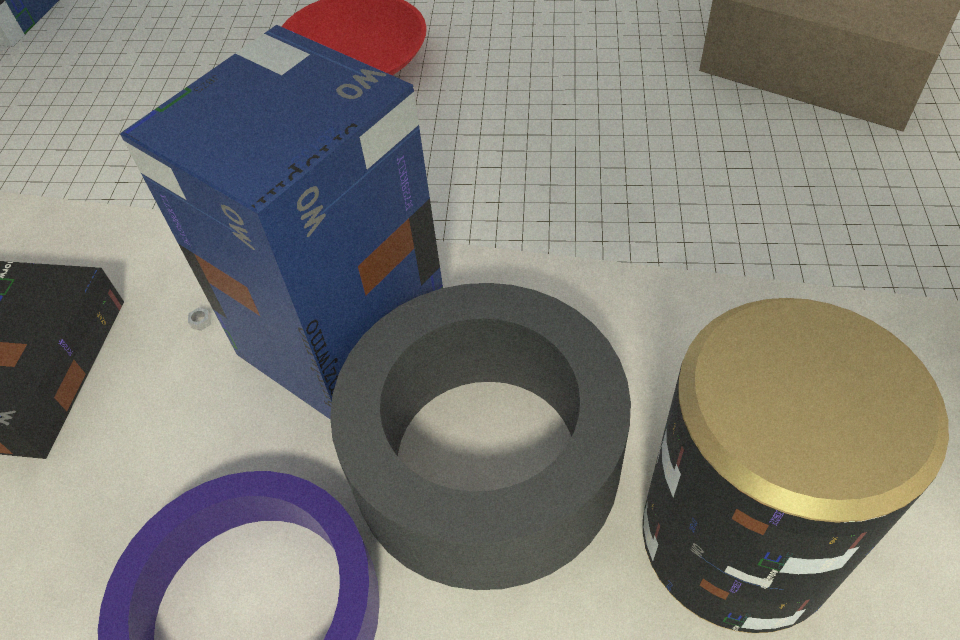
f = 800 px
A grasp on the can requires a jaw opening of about 2.9 inches.
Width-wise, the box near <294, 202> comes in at 4.2 inches.
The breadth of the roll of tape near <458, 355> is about 4.4 inches.
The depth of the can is 8.5 inches.
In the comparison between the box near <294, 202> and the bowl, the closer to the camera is the box.
